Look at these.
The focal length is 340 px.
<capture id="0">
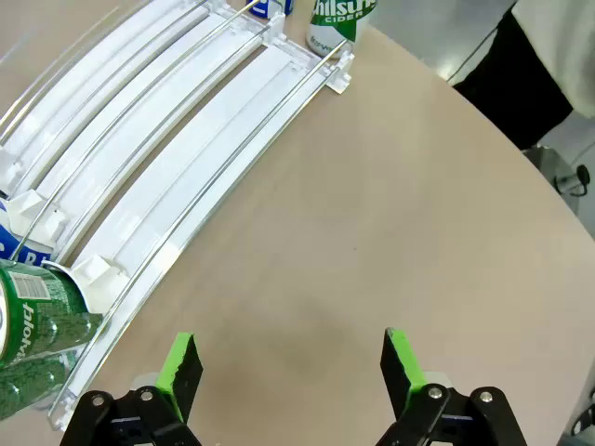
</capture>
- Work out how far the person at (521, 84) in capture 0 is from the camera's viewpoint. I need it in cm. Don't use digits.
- Fifty-two centimetres.
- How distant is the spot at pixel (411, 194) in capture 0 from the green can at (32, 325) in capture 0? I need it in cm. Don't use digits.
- Twenty-nine centimetres.
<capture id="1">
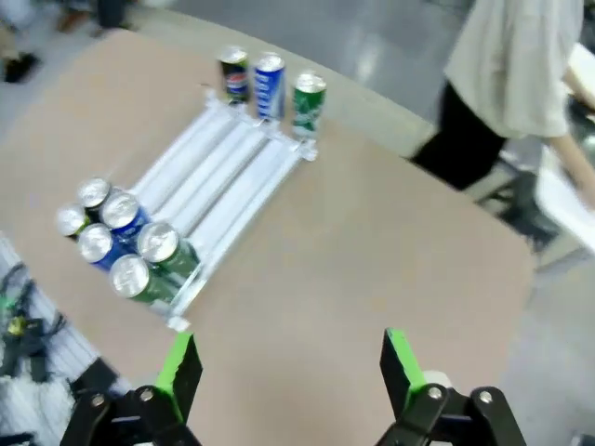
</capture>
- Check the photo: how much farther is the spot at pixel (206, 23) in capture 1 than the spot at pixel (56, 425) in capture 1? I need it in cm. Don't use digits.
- One hundred fifty-four centimetres.
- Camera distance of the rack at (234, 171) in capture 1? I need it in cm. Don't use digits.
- Fifty-seven centimetres.
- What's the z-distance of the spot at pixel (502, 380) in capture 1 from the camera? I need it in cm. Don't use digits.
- One hundred twenty-six centimetres.
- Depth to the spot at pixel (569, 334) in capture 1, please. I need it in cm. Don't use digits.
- One hundred thirty-three centimetres.
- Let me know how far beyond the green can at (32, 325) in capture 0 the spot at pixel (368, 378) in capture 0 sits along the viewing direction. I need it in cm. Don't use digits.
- Fourteen centimetres.
